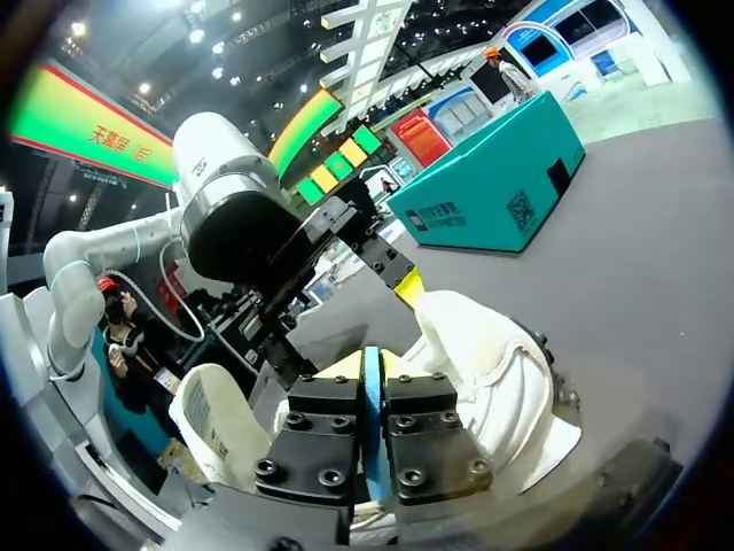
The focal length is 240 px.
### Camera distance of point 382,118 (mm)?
7192 millimetres

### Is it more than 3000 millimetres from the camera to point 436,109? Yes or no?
yes

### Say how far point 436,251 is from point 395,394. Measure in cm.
44.3 centimetres

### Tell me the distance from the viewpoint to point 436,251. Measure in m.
0.494 metres

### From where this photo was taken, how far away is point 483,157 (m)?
0.243 metres

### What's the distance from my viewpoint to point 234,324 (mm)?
1885 millimetres

